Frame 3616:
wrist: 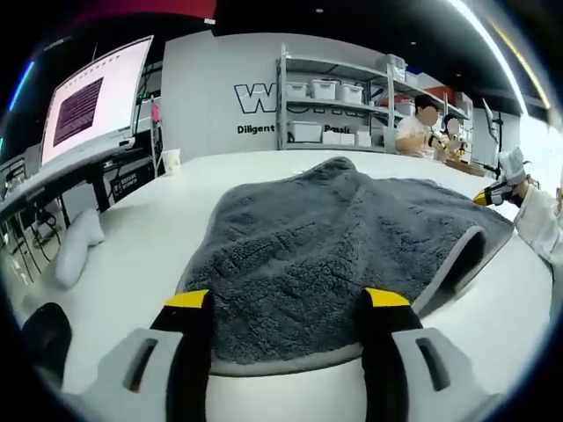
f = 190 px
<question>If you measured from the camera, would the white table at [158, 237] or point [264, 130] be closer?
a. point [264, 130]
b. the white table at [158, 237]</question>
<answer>b.</answer>
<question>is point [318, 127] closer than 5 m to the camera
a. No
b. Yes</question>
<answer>b.</answer>
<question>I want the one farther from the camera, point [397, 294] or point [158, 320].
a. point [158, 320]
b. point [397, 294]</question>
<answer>b.</answer>
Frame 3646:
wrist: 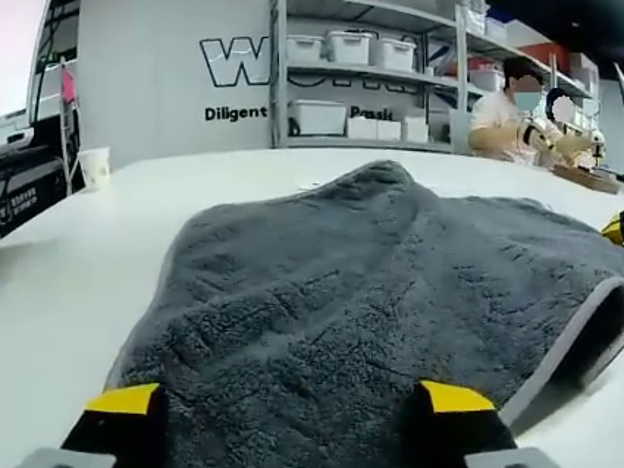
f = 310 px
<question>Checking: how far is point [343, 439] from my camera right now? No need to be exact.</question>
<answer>0.1 m</answer>
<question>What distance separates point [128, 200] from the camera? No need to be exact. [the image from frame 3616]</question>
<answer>0.3 m</answer>
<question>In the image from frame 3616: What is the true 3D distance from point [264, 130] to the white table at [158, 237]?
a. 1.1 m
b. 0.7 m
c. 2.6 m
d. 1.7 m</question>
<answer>c.</answer>
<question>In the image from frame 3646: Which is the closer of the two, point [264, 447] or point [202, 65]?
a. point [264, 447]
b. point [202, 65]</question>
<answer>a.</answer>
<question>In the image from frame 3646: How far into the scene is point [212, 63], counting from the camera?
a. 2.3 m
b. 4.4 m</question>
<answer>a.</answer>
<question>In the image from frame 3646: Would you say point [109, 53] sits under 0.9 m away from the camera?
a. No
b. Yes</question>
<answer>a.</answer>
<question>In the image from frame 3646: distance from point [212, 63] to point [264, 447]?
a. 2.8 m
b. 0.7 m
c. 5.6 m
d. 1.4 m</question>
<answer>a.</answer>
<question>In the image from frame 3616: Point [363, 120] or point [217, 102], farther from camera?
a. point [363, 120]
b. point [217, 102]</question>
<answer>a.</answer>
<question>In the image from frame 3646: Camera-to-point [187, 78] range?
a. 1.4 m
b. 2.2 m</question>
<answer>b.</answer>
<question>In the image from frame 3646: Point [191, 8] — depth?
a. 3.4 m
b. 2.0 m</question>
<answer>b.</answer>
